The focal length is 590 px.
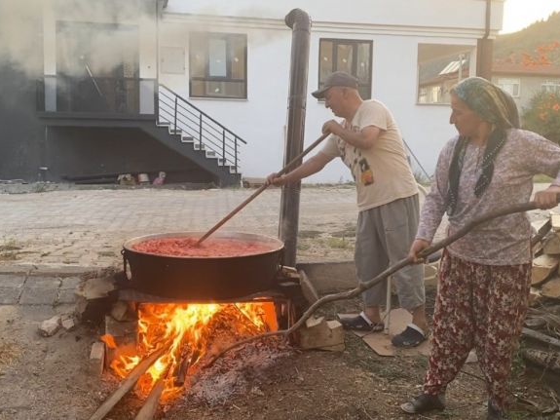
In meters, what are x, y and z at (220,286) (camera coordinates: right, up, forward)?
(-0.37, -0.47, 3.63)

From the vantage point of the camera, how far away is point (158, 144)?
16523 mm

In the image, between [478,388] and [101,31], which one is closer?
[478,388]

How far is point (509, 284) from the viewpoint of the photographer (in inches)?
114

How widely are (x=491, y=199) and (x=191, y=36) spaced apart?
597 inches

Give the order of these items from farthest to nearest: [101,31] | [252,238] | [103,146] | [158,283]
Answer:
[103,146], [101,31], [252,238], [158,283]

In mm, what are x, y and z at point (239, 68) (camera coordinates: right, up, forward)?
(-1184, 4086, 17091)

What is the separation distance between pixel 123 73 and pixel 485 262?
14.1m

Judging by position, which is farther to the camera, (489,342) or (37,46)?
(37,46)

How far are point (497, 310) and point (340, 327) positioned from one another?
4.62ft

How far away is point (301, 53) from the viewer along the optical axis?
15.7 feet

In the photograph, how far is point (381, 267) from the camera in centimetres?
442

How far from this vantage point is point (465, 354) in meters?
3.17

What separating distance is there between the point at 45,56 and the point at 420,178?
1073cm

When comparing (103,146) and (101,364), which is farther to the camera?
(103,146)

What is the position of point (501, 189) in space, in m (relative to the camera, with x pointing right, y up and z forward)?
(1.07, 0.10, 2.86)

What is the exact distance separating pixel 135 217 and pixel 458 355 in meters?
7.17

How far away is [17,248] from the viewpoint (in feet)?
20.8

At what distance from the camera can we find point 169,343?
3.90m

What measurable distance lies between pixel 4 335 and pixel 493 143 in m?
3.37

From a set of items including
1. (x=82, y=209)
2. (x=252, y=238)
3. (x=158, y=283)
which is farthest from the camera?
(x=82, y=209)

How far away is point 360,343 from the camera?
4.33 metres

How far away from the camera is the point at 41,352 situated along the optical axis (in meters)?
3.87
